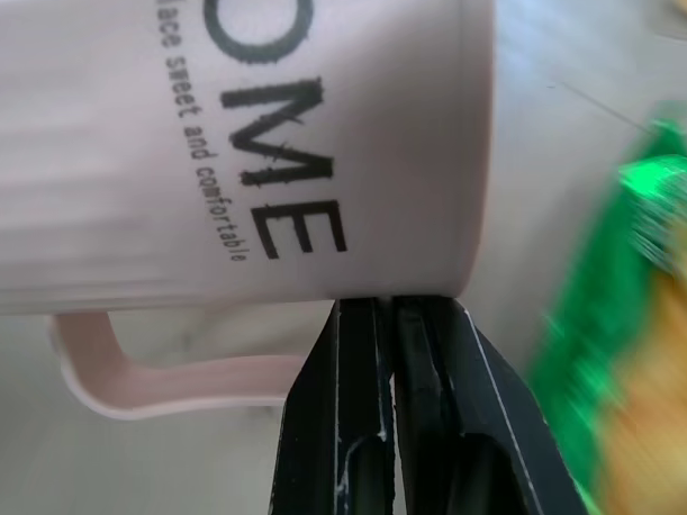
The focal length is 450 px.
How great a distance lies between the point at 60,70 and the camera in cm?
6.0

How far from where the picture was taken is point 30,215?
0.068m

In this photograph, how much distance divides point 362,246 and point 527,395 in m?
0.032

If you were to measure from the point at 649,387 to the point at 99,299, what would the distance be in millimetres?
145

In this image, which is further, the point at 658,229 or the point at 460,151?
the point at 658,229

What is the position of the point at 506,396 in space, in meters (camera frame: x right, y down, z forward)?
(0.023, 0.019, 0.061)

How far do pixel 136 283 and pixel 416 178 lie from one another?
0.163ft

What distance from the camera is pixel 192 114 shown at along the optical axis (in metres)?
0.060

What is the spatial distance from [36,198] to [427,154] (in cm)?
5.8

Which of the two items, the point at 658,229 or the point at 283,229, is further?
the point at 658,229

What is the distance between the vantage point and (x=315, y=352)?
65 mm

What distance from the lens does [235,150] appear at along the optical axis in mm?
61

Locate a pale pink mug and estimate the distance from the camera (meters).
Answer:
[213,137], 0.061 meters

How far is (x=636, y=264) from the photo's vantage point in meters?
0.149

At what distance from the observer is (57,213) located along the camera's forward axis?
0.067 m

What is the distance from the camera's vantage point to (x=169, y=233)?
0.068m

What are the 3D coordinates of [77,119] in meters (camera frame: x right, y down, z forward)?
(-0.038, -0.019, 0.062)
